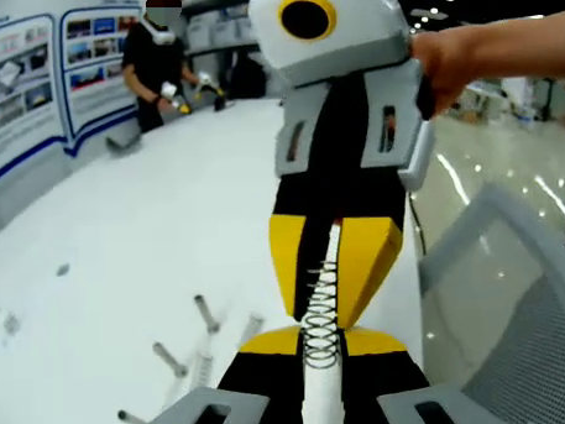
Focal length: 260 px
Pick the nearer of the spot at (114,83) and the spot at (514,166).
spot at (114,83)
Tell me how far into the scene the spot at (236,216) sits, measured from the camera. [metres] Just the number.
0.48
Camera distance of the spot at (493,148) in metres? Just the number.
2.90
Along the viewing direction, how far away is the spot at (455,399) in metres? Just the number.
0.04
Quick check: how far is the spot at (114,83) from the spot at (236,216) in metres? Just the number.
2.31
